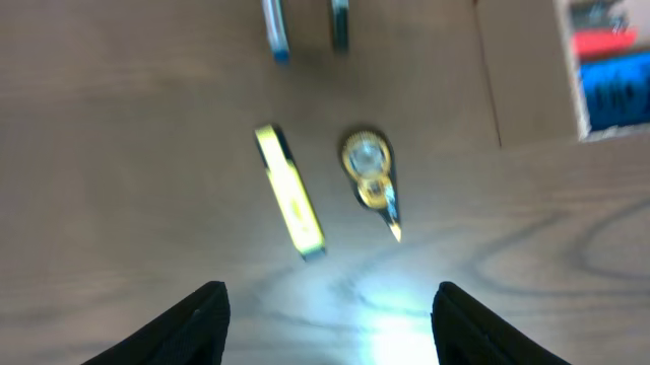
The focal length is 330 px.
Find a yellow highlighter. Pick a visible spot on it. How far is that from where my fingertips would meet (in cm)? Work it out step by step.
Where the fingertips would meet: at (324, 299), depth ~ 9.5 cm
Yellow highlighter: at (306, 232), depth ~ 28.4 cm
Ahead = object depth - fingertip depth = 28.4 - 9.5 = 18.9 cm
Right of the fingertips ~ -1.7 cm
Down from the fingertips ~ 0.9 cm
Distance = sqrt(ahead**2 + right**2 + down**2) = sqrt(18.9**2 + (-1.7)**2 + 0.9**2) = 19.0 cm
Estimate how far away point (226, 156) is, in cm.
30.0
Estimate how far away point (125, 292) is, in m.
0.31
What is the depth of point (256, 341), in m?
0.30
